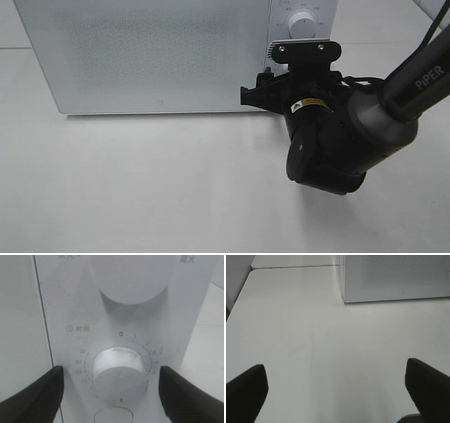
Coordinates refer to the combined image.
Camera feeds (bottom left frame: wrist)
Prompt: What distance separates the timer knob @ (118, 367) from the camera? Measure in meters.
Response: I'd estimate 0.105 m.

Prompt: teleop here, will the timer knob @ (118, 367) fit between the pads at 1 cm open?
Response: no

